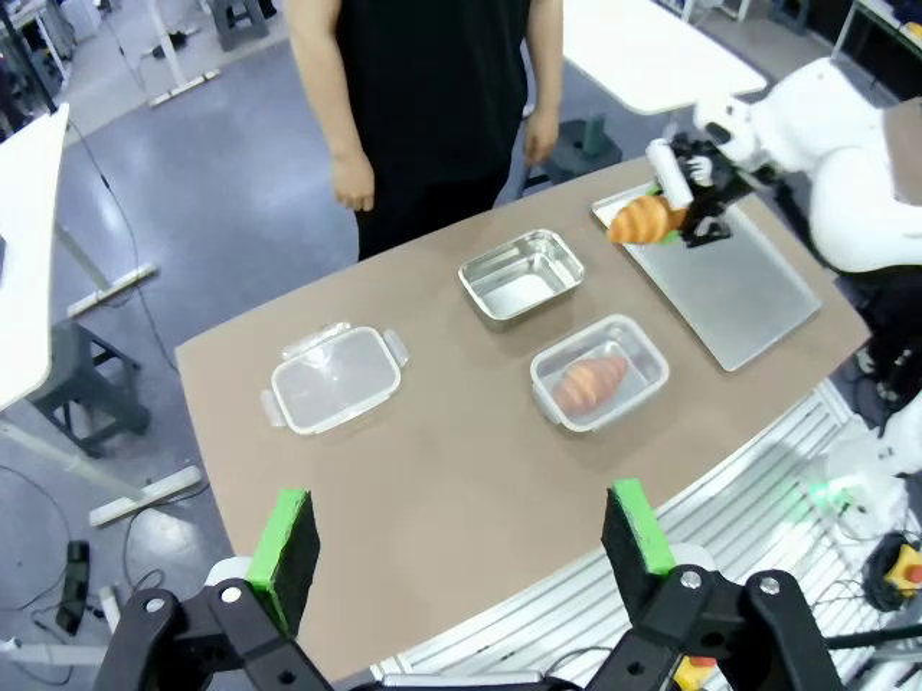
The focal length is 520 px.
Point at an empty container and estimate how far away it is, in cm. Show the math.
Pixel: (522, 275)
Opposite edges: (506, 241), (538, 306)
Span in pixels = sqrt((538 - 506)**2 + (306 - 241)**2) = 72 px
Physical span ~ 12.0 cm
Distance from the camera = focal length * physical span / span in pixels = 520 * 12.0 / 72 = 86.7 cm
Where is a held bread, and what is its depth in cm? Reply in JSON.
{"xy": [641, 219], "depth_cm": 62.3}
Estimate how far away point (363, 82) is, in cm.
76.9
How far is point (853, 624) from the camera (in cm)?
69.1
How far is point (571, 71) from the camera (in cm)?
266.3
